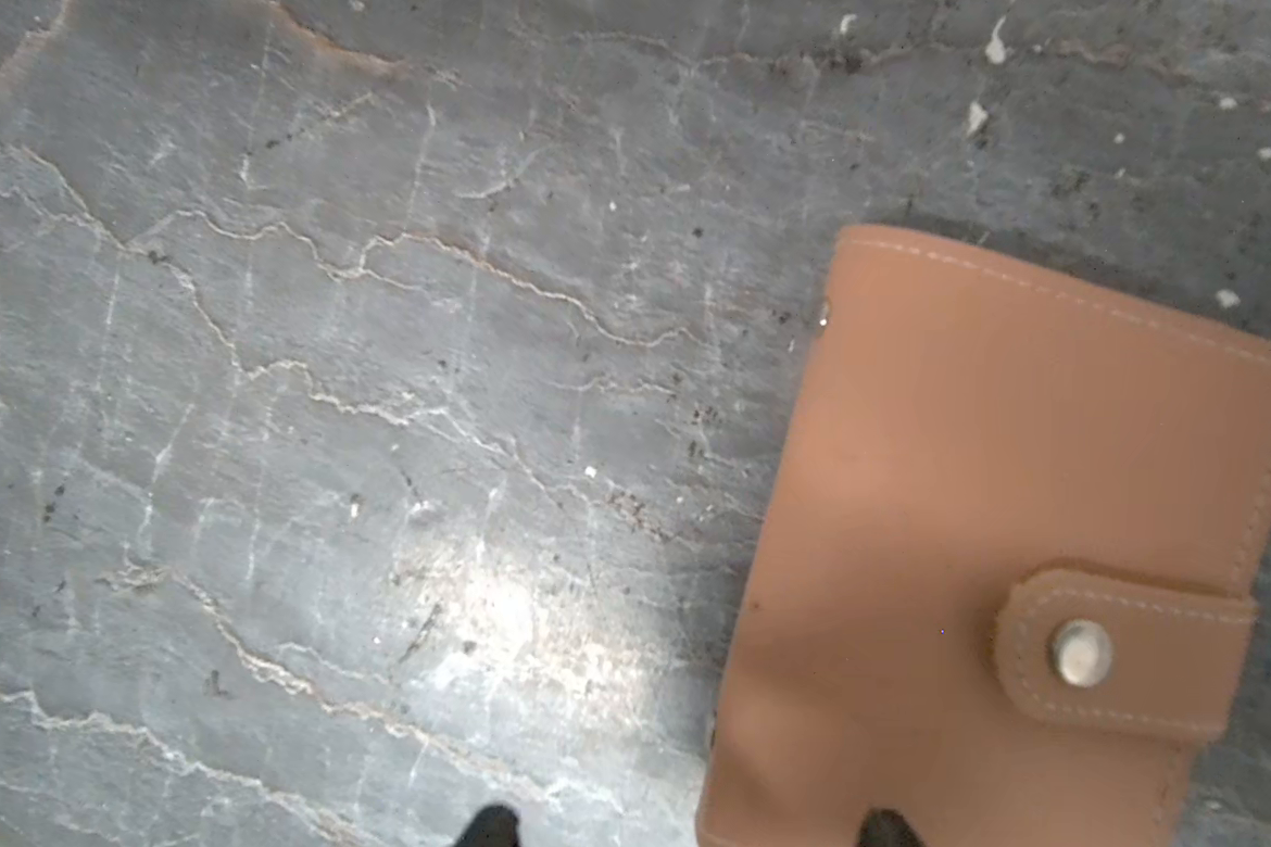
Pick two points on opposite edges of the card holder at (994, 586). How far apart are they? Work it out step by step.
Physical size ≈ 7.9 cm
Edge pixels: (758, 548), (1239, 676)
Size in pixels = sqrt((1239 - 758)^2 + (676 - 548)^2) = 498 px
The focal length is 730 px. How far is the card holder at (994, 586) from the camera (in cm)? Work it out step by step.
Distance from the camera = focal length * physical size / size in pixels = 730 * 7.9 / 498 = 11.6 cm
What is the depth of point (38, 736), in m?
0.17
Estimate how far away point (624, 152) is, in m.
0.15
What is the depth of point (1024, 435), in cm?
11.8
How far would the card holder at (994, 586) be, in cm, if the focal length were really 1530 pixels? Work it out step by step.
Distance from the camera = focal length * physical size / size in pixels = 1530 * 7.9 / 498 = 24.3 cm
